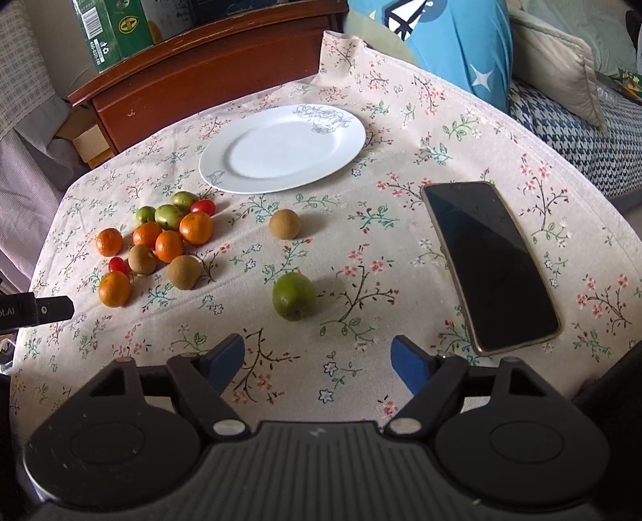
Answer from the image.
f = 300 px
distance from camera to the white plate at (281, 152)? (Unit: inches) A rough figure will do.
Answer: 14 inches.
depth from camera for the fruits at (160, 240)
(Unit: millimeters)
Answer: 248 millimeters.
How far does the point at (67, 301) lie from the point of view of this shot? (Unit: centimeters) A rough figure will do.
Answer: 17 centimeters.
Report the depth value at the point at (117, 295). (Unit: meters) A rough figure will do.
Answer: 0.22 meters.
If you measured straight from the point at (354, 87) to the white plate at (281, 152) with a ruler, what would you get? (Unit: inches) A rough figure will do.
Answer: 8 inches.
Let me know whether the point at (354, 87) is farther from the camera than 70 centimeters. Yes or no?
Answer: No.
